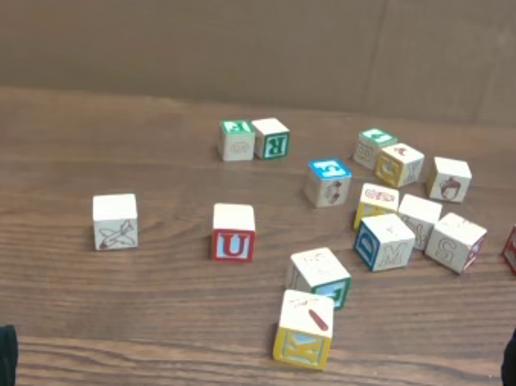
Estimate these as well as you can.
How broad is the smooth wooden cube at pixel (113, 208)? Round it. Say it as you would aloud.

Three centimetres

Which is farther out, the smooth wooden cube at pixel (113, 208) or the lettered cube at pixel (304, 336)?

The smooth wooden cube

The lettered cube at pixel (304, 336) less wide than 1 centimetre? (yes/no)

No

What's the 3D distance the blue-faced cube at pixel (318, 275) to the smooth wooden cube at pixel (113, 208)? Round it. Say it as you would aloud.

Fifteen centimetres

